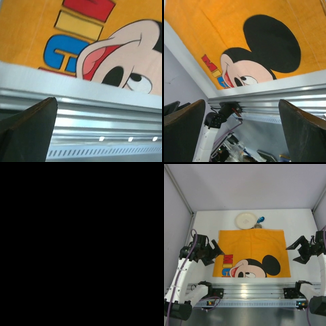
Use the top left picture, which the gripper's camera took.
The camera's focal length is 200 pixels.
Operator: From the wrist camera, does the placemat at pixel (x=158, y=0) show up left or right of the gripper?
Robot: right
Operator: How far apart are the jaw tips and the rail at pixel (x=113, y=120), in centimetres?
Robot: 29.9 centimetres
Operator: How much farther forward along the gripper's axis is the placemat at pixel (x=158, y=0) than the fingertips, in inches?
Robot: 8.6 inches
